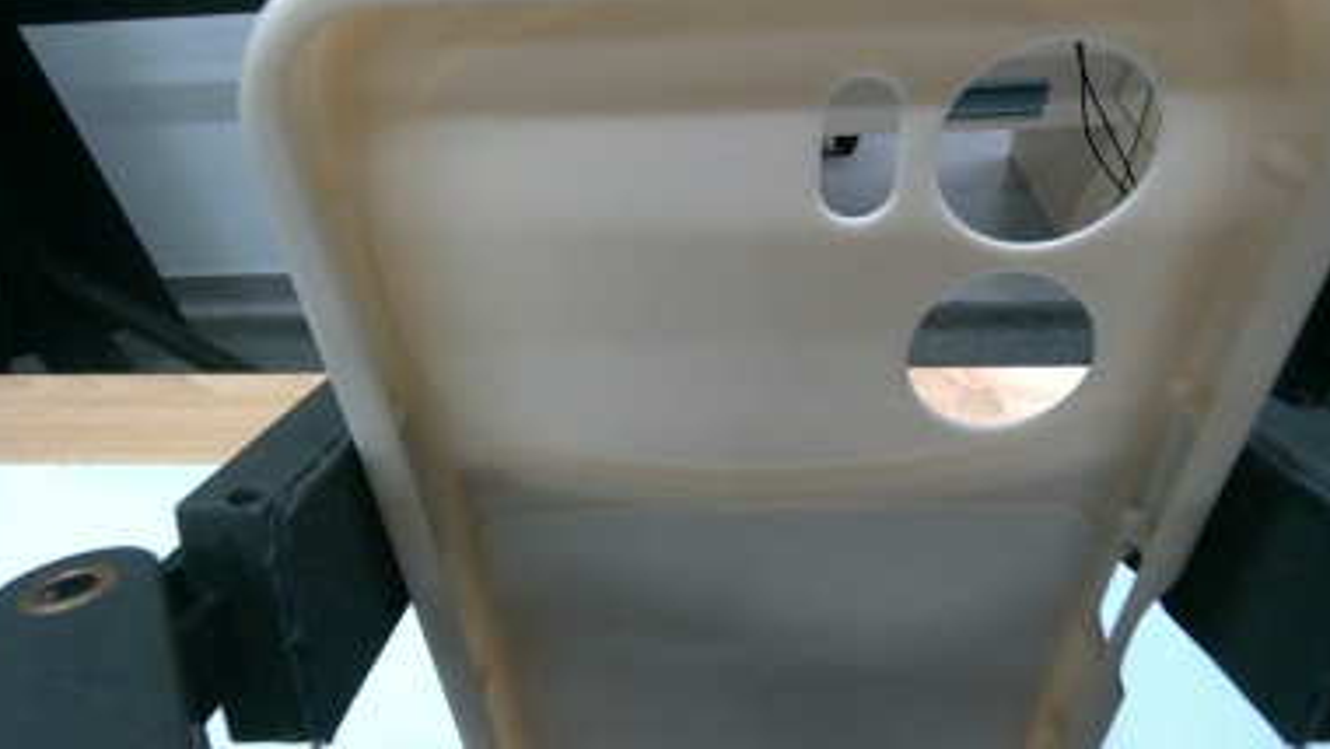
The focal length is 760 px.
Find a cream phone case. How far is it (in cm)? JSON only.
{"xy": [803, 344], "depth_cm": 7.0}
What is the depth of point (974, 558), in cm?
8.2
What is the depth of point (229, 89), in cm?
136.4
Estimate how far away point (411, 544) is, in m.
0.077
